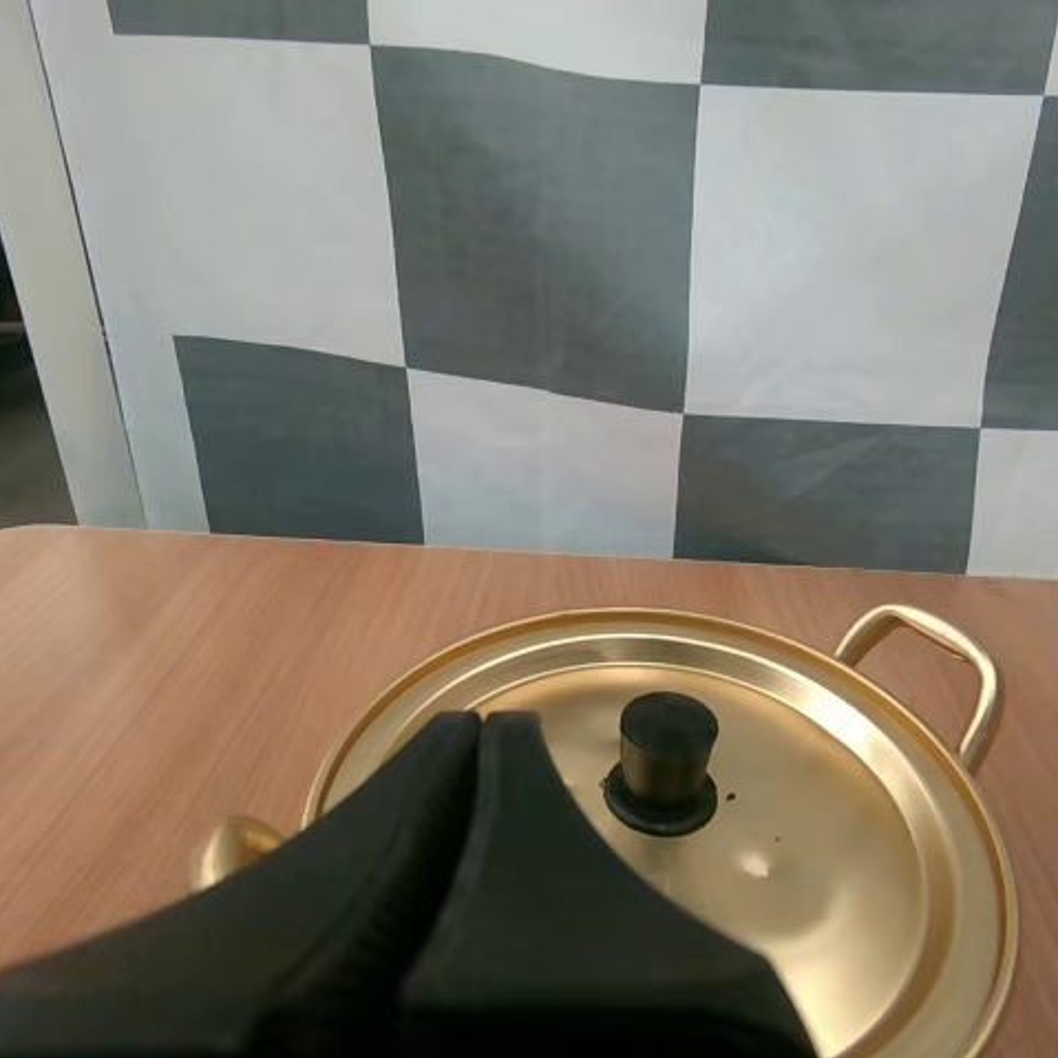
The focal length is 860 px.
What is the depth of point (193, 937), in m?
0.060
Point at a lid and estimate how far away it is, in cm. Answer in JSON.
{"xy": [831, 838], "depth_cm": 21.6}
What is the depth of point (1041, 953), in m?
0.260
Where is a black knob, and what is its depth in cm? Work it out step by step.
Pixel: (659, 789)
Edges: (658, 833), (662, 692)
Apparent span = sqrt((662 - 658)^2 + (833 - 692)^2) = 141 px
Physical span ≈ 3.5 cm
Depth = focal length * physical span / apparent span = 860 * 3.5 / 141 = 21.3 cm
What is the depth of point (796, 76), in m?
0.396
